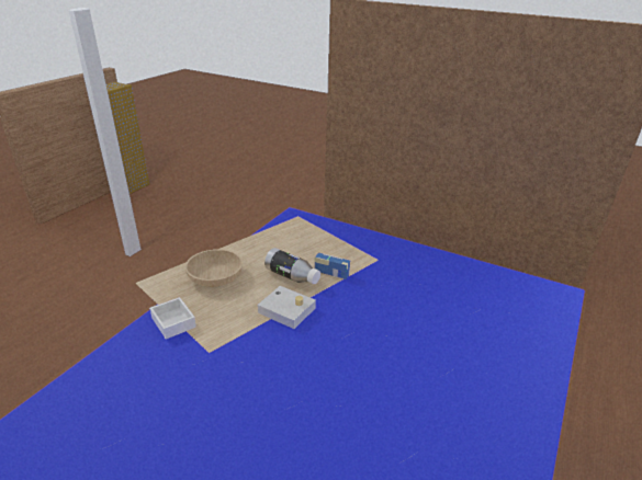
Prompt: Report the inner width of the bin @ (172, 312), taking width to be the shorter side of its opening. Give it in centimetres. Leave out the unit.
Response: 5

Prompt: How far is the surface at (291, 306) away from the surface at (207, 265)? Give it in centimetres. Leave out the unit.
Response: 25

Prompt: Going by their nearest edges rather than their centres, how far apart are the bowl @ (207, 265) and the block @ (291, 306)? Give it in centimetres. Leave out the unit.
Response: 9

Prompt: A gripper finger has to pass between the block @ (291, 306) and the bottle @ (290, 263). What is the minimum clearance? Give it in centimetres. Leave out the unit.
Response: 4

